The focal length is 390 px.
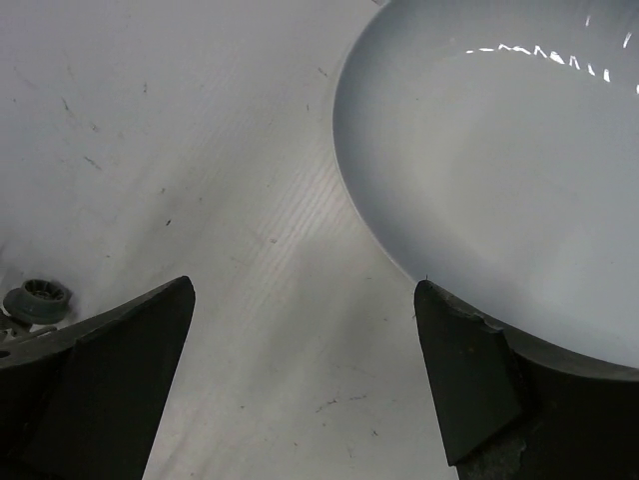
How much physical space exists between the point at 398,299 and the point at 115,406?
0.608 feet

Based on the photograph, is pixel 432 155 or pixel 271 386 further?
pixel 271 386

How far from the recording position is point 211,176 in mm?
259

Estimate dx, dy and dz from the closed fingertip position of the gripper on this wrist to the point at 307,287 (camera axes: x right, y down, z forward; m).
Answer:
(-0.002, 0.010, 0.106)

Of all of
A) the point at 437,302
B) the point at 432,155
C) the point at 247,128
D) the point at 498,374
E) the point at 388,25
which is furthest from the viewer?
the point at 247,128

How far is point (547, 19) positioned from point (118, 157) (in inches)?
10.89

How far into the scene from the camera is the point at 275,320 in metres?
0.259

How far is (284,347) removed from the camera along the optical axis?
0.259 meters

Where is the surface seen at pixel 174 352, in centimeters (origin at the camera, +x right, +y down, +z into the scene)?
(-4.9, 3.6, 13.2)

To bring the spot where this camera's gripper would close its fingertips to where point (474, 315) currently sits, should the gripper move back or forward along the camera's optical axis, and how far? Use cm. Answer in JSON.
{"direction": "back", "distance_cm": 4.2}

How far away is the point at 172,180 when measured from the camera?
26.3cm

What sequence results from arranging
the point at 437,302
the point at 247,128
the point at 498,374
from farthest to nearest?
the point at 247,128, the point at 437,302, the point at 498,374

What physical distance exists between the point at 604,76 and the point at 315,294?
0.210 meters

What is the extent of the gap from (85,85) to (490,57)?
10.41 inches

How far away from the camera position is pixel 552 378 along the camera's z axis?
0.220ft

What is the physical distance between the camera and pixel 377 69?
0.220m

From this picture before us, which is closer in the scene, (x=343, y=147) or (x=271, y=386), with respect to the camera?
(x=343, y=147)

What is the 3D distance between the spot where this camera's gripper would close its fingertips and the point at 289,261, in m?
0.108

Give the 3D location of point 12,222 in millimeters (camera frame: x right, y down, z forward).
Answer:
(-222, -17, 279)

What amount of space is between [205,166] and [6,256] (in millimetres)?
165

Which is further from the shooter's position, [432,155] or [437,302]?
[432,155]

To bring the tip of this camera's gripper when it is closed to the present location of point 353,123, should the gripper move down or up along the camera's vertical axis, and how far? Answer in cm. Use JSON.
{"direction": "up", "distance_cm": 8.5}

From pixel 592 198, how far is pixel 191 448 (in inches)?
11.96

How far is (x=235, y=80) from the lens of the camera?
25.4 centimetres

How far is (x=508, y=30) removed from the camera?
218mm

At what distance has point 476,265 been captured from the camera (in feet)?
0.763

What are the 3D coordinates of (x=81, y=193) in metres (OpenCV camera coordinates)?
(-0.167, -0.037, 0.272)
